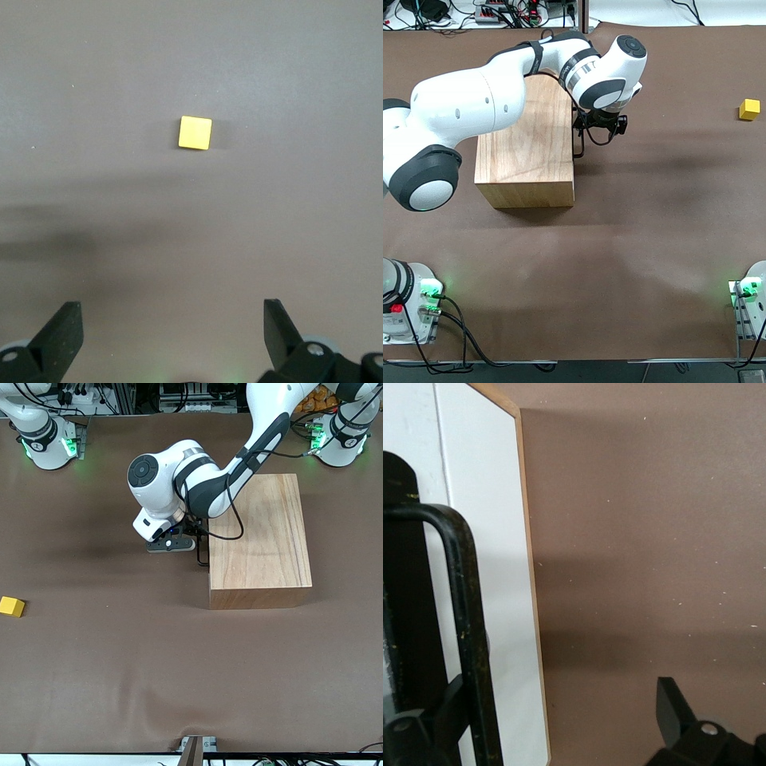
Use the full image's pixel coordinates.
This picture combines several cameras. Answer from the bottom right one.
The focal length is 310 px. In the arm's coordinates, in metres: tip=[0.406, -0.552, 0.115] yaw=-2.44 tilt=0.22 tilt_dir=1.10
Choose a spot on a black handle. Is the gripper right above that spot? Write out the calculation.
Black handle: at (465, 623)
Going straight down, the gripper lands at: (601, 622)
Error right in the picture ≈ -0.031 m
Error up in the picture ≈ 0.050 m
Picture right, in the arm's axes = (cos(yaw), sin(yaw)) = (cos(-2.44), sin(-2.44)) = (-0.764, -0.645)
Picture up, in the arm's axes = (-sin(yaw), cos(yaw)) = (0.645, -0.764)
Move = error right × picture right + error up × picture up = -0.031 × (-0.764, -0.645) + 0.050 × (0.645, -0.764) = (0.056, -0.018) m
New position = tip + move = (0.406, -0.552) + (0.056, -0.018) = (0.462, -0.570) m
Distance to move = √(0.056² + (-0.018)²) = 0.059 m
Lined up (within 0.02 m)? 0.059 ≥ 0.02, so no
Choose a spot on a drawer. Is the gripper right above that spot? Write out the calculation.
Drawer: at (488, 542)
Going straight down, the gripper lands at: (601, 622)
Error right in the picture ≈ -0.065 m
Error up in the picture ≈ 0.078 m
Picture right, in the arm's axes = (cos(yaw), sin(yaw)) = (cos(-2.44), sin(-2.44)) = (-0.764, -0.645)
Picture up, in the arm's axes = (-sin(yaw), cos(yaw)) = (0.645, -0.764)
Move = error right × picture right + error up × picture up = -0.065 × (-0.764, -0.645) + 0.078 × (0.645, -0.764) = (0.100, -0.018) m
New position = tip + move = (0.406, -0.552) + (0.100, -0.018) = (0.506, -0.570) m
Distance to move = √(0.100² + (-0.018)²) = 0.102 m
Lined up (within 0.02 m)? 0.102 ≥ 0.02, so no
